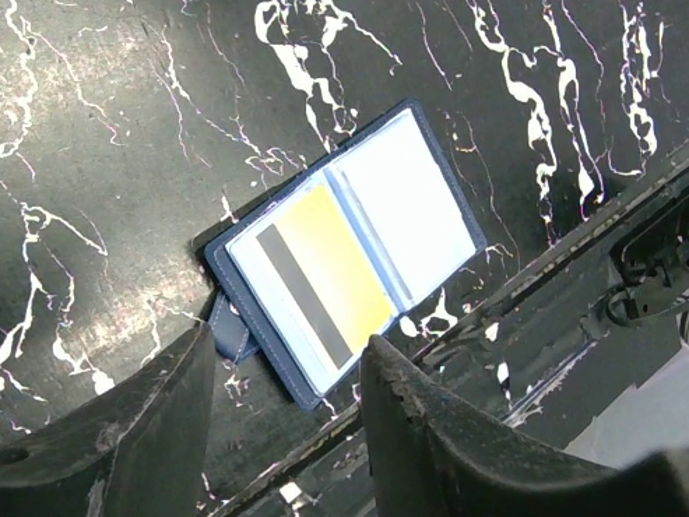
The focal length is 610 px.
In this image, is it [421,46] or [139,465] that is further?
[421,46]

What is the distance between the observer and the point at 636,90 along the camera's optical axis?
46.6cm

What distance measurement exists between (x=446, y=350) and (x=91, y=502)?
0.339 m

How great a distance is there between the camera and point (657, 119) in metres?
0.483

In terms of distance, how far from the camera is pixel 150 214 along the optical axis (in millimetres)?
276

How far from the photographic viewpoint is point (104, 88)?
0.859 feet

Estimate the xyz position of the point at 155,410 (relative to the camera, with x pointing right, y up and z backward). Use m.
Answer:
(-0.029, -0.023, -0.089)

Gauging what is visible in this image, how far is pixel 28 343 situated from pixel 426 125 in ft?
0.793

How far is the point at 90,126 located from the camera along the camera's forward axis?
260 millimetres

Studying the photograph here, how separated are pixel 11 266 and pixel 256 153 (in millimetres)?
126

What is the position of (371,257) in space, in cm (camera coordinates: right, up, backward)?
(1.4, 0.0, -33.1)

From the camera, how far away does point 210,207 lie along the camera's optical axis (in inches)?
11.51

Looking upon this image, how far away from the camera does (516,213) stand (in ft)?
1.332

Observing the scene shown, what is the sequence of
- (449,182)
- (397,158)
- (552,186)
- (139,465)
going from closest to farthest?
1. (139,465)
2. (397,158)
3. (449,182)
4. (552,186)

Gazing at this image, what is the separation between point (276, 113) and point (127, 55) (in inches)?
3.05

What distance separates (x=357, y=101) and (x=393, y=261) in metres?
0.091

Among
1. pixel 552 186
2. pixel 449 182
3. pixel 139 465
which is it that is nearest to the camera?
pixel 139 465

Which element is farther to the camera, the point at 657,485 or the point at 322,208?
the point at 322,208

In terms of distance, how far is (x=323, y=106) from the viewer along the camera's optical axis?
0.323m

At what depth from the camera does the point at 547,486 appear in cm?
4.4

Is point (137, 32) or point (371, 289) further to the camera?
point (371, 289)

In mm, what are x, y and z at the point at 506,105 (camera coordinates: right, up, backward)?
(102, 97, -395)
